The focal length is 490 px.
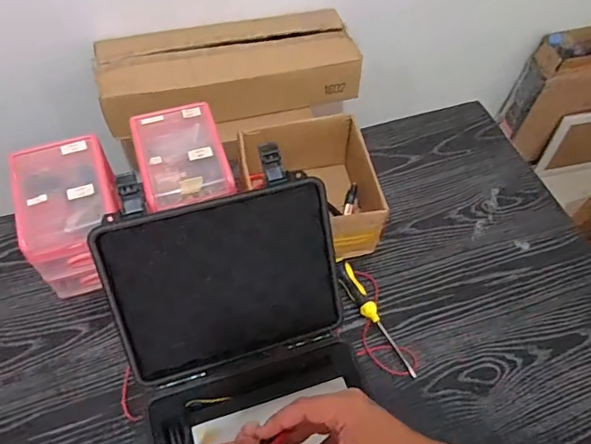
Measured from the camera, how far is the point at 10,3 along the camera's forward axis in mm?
1234

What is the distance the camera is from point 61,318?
0.759 metres

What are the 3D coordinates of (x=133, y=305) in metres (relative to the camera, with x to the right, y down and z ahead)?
(-0.192, 0.098, 0.580)

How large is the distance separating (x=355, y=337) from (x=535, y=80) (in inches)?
48.76

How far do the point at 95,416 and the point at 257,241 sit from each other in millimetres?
351

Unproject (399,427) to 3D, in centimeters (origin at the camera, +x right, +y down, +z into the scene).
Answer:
(9.5, 18.7, 44.4)

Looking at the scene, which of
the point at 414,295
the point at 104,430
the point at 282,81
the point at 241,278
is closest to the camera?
the point at 241,278

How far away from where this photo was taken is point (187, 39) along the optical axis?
1.134 metres

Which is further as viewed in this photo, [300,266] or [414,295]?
[414,295]

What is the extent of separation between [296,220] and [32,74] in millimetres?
1040

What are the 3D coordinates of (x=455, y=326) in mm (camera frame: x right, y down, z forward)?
(256, 167, 781)

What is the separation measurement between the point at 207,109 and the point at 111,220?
1.026 feet

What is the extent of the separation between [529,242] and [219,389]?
0.587 metres

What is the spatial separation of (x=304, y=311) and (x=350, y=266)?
0.180 meters

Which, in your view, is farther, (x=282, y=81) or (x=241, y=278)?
(x=282, y=81)

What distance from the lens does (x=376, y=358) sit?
0.737m

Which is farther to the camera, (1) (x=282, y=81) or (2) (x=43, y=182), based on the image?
(1) (x=282, y=81)

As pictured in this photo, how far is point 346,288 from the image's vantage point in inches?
30.54

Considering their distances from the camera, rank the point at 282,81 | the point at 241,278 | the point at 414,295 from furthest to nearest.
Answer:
the point at 282,81 → the point at 414,295 → the point at 241,278

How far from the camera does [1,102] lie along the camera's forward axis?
1.201 metres

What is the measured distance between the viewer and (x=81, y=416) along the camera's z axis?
69.1 cm

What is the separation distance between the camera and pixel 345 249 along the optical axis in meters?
0.809

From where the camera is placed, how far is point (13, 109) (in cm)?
121.8
